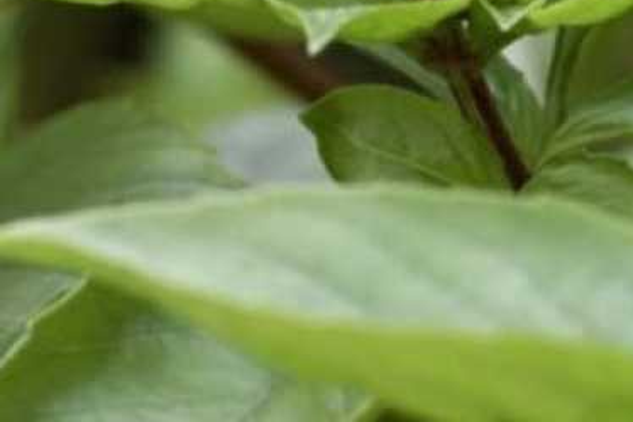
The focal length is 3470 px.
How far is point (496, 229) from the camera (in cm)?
25.6
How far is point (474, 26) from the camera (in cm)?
31.0
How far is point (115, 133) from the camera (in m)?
0.36
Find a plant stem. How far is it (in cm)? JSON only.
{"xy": [483, 107], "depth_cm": 31.4}
